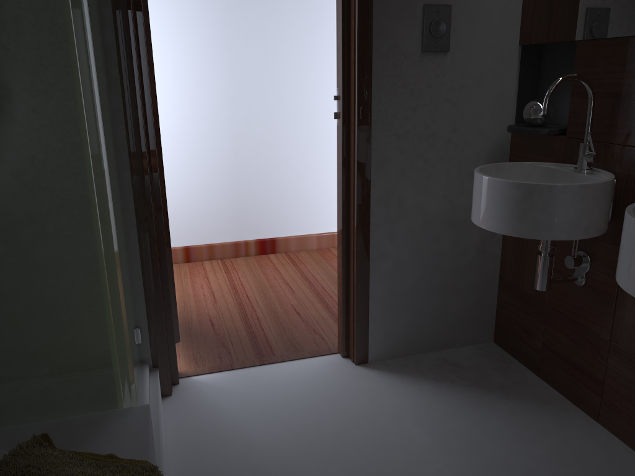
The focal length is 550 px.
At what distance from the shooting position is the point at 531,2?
2.03 metres

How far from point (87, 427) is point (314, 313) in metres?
1.69

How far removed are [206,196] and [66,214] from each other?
2425 millimetres

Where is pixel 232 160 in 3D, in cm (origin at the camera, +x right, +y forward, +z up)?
(-55, 352, 49)

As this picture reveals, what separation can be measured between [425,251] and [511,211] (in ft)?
2.14

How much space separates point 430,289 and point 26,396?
1.58m

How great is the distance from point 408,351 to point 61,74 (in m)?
1.78

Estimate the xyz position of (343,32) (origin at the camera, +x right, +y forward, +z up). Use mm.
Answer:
(96, 1998, 747)

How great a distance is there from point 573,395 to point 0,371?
72.5 inches

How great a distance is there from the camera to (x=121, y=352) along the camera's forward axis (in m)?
1.24

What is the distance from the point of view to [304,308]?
2.87 m

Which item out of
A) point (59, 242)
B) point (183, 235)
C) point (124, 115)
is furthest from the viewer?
point (183, 235)

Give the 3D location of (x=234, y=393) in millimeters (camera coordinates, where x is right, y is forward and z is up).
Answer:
(-319, 2120, -601)

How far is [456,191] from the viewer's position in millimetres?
2224

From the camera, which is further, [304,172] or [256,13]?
[304,172]

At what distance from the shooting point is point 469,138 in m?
2.17

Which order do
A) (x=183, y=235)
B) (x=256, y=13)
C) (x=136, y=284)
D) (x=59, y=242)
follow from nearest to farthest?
(x=59, y=242)
(x=136, y=284)
(x=256, y=13)
(x=183, y=235)

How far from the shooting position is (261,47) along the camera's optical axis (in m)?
3.38

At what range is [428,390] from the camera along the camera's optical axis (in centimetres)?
212

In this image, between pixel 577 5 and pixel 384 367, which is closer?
pixel 577 5

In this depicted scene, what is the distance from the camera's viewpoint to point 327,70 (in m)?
3.53

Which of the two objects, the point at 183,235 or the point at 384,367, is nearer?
the point at 384,367

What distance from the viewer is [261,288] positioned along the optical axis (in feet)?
10.3
